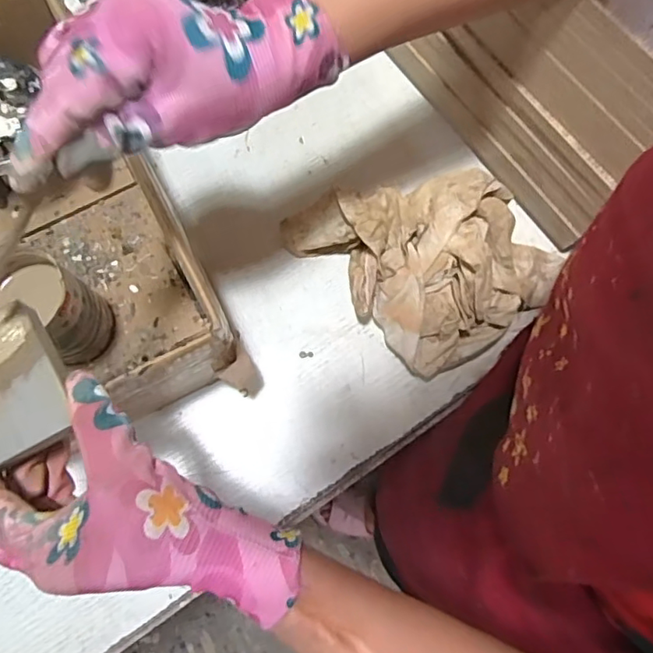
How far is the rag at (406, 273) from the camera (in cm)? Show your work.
Endpoints: (334, 190), (492, 346)
Actual size ~ 17.5 cm
Size in the image = sqrt((492 - 334)**2 + (346 - 190)**2) = 222 px
Focal length ~ 570 px
Distance from the camera = focal length * actual size / size in the image = 570 * 17.5 / 222 = 44.9 cm
